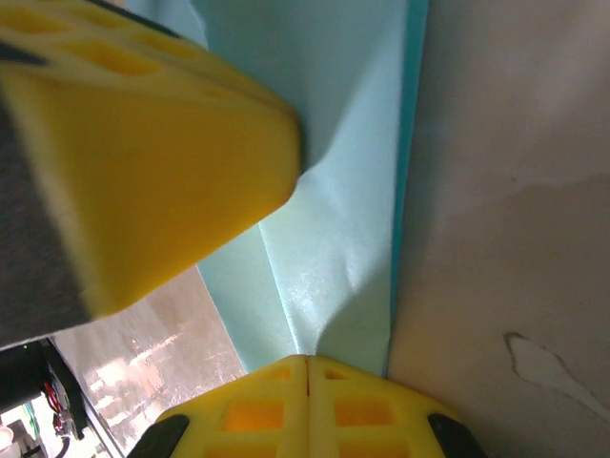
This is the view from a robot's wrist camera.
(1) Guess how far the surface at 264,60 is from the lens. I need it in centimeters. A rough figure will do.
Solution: 7 centimeters.
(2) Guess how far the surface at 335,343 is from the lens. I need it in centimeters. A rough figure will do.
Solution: 8 centimeters.
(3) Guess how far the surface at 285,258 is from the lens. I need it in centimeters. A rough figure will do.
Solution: 9 centimeters.
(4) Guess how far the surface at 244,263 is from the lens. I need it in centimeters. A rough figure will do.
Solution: 10 centimeters.
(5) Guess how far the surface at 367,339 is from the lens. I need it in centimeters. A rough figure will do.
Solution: 8 centimeters.
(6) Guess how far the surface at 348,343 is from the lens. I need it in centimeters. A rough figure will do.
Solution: 8 centimeters.
